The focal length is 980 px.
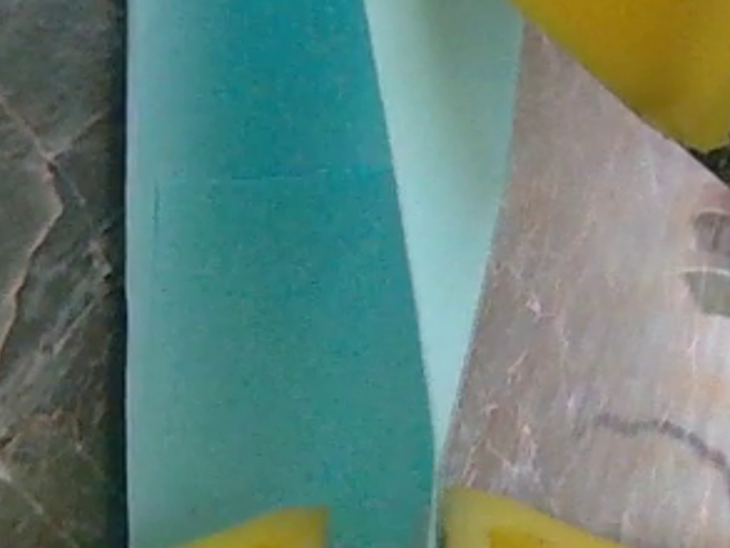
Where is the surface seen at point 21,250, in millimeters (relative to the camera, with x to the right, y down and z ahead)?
(-28, -2, 79)

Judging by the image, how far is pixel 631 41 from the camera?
68 millimetres

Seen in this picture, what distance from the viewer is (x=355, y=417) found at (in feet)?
0.302

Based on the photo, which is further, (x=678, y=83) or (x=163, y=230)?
(x=163, y=230)

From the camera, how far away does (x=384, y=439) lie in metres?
0.092

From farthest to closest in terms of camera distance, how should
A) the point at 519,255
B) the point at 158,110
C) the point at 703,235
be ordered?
the point at 703,235 > the point at 519,255 > the point at 158,110

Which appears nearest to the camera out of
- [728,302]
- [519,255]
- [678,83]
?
[678,83]

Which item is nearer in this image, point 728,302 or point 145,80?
point 145,80

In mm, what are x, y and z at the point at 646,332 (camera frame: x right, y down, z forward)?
(73, 15, 256)

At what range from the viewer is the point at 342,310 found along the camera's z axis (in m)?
0.092

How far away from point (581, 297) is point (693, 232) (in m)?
0.110

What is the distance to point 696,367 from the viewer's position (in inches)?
12.32

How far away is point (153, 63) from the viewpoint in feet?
0.282

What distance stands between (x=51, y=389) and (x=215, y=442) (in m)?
0.016

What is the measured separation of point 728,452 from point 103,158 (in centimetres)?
34.1

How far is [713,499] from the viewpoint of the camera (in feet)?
1.163

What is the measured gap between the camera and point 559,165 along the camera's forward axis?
0.625 ft

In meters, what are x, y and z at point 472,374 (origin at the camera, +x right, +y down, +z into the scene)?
(0.017, 0.016, 0.159)

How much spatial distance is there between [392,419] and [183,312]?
0.022 m

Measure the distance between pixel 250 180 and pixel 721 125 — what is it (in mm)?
42

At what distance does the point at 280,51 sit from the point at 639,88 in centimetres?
3.4

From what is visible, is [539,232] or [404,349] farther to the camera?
[539,232]

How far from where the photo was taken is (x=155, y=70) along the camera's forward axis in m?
0.086
